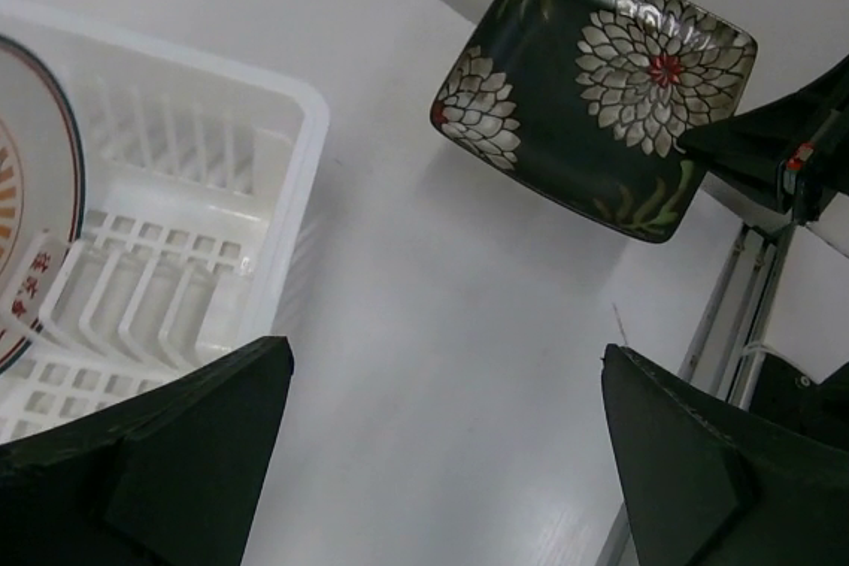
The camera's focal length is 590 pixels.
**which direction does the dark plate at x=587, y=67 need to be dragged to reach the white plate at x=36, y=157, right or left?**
left

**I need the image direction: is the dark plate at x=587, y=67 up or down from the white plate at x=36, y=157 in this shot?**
up

